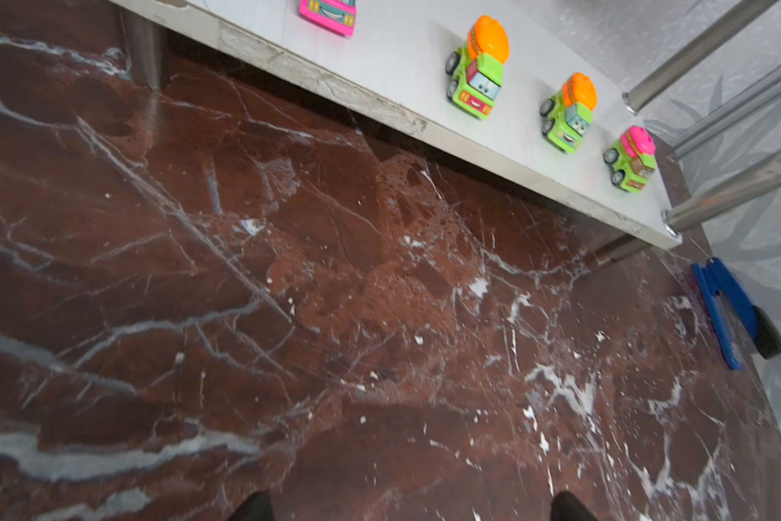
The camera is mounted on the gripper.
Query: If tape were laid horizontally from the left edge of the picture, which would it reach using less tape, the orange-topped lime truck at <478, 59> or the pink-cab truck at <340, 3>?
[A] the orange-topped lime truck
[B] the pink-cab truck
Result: B
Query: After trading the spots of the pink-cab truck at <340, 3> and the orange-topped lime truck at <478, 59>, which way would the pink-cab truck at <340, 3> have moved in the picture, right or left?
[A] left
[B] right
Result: B
